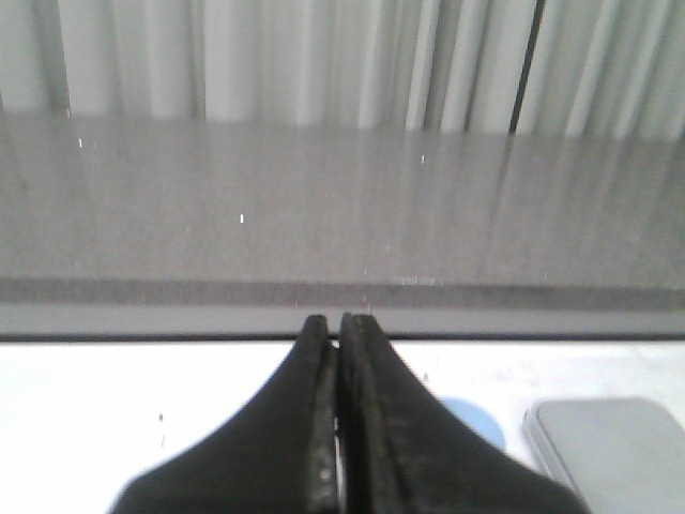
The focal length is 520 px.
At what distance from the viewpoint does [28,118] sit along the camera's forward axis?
3.465 feet

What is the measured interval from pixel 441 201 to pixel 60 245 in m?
0.523

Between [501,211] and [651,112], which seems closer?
[501,211]

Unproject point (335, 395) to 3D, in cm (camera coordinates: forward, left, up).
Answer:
(10.3, 0.2, -3.2)

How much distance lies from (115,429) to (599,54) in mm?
1129

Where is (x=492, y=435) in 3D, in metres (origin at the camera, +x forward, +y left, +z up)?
(0.436, -0.123, -0.166)

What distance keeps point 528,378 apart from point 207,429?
35.8 centimetres

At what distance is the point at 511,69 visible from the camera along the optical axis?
1.132m

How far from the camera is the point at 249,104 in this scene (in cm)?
113.8

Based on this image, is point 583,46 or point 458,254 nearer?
point 458,254

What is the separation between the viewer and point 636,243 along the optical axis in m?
0.725

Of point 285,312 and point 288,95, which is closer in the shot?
point 285,312

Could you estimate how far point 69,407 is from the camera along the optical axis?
53.1 centimetres

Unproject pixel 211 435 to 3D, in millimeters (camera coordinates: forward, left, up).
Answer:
(72, 18, -27)

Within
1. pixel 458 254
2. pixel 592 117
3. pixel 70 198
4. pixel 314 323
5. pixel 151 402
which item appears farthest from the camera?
pixel 592 117

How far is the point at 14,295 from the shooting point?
571 millimetres

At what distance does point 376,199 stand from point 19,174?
541 mm

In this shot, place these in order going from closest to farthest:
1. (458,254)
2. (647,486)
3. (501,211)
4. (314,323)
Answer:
(314,323) → (647,486) → (458,254) → (501,211)

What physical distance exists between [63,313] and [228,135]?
21.37 inches

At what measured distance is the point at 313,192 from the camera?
81.1 cm

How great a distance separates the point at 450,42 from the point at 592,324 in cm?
68.9

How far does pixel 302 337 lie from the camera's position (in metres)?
0.113

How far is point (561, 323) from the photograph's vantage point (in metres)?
0.663
